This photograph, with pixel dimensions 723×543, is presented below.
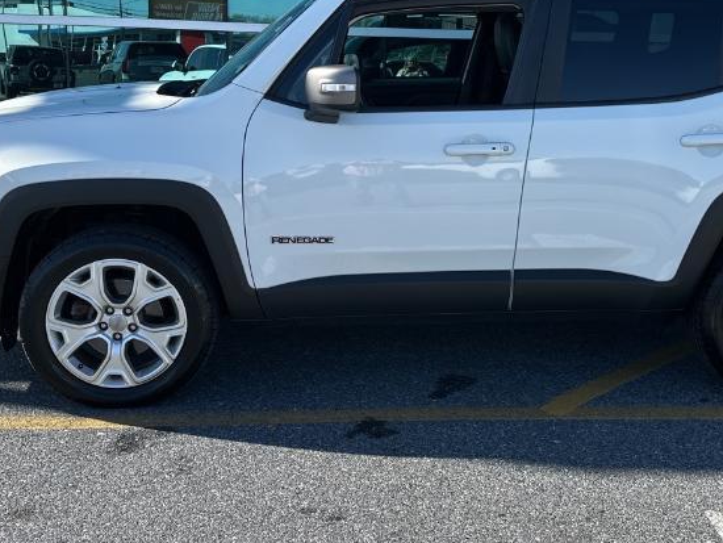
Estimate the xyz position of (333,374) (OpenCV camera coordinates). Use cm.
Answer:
(-13, 48, 469)

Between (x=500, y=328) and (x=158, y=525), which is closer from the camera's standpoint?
(x=158, y=525)

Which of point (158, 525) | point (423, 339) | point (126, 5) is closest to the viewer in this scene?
point (158, 525)

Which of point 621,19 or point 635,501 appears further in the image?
point 621,19

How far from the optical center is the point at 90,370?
4269 mm

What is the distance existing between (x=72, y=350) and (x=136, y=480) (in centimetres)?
81

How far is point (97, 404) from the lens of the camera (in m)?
4.24

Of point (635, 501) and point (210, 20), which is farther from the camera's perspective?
point (210, 20)

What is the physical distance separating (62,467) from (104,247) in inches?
34.9

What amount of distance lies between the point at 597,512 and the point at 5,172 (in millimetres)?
2614

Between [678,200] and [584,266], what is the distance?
18.9 inches

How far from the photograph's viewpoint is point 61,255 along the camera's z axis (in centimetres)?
409

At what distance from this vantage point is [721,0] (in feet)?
13.5

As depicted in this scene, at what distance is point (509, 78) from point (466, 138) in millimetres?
374

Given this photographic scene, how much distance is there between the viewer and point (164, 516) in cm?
336

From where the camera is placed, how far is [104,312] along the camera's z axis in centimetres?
418

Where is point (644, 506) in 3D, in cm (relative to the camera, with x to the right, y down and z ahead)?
(97, 80, 334)

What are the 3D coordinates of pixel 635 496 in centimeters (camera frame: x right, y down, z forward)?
(96, 78, 341)

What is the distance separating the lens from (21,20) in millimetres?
9268

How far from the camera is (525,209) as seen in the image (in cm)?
406

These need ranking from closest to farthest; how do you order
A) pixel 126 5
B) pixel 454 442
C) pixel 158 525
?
1. pixel 158 525
2. pixel 454 442
3. pixel 126 5

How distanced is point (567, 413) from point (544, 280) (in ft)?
1.87

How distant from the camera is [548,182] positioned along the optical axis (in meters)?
4.03
